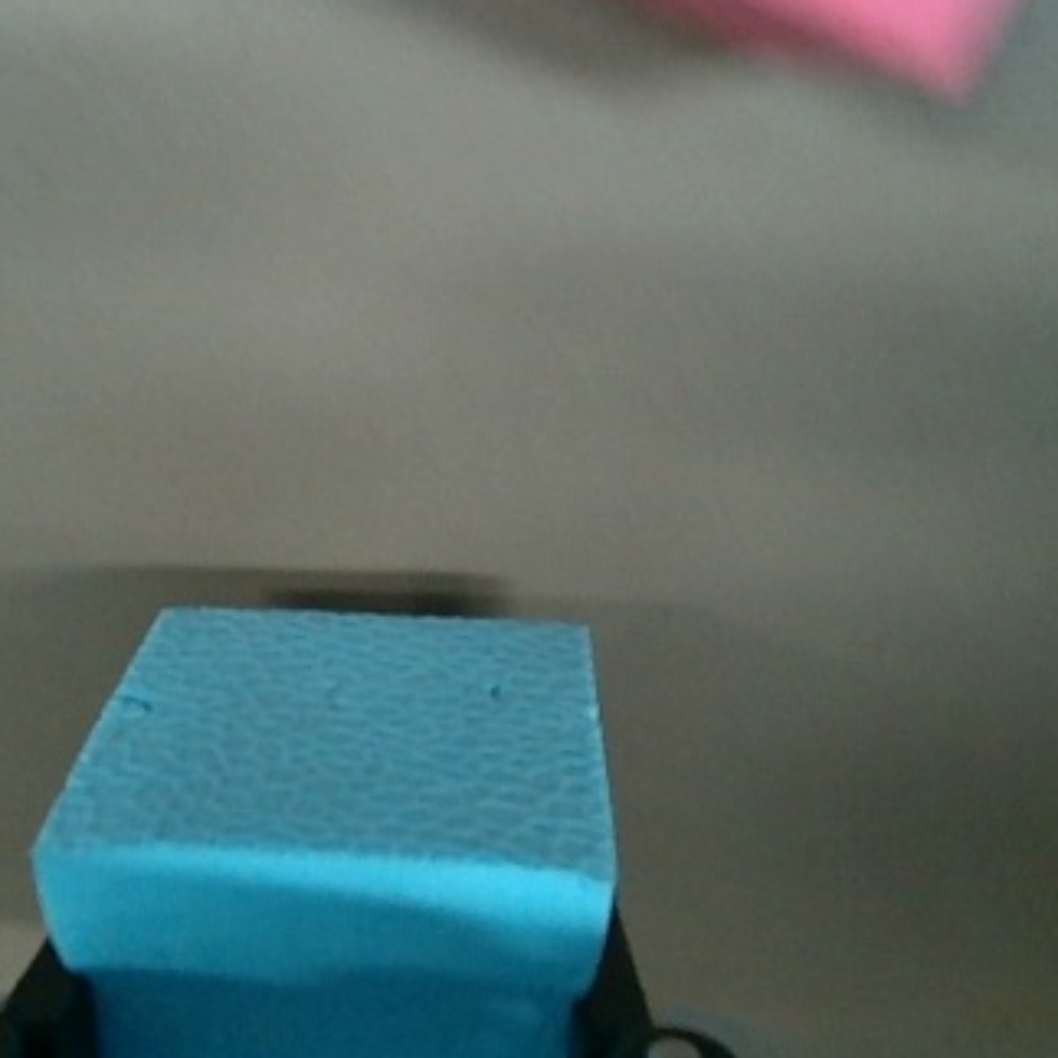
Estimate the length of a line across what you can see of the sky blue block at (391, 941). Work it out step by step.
Actual size ≈ 5.5 cm
Edges: (57, 941), (601, 941)
Apparent size = 601 - 57 = 544 px
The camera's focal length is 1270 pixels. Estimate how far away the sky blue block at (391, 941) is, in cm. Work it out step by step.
Depth = focal length · actual size / apparent size = 1270 · 5.5 / 544 = 12.8 cm
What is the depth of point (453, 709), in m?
0.15
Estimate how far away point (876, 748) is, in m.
0.21
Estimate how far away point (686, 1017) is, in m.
0.22
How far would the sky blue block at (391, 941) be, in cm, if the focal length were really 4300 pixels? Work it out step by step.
Depth = focal length · actual size / apparent size = 4300 · 5.5 / 544 = 43.5 cm
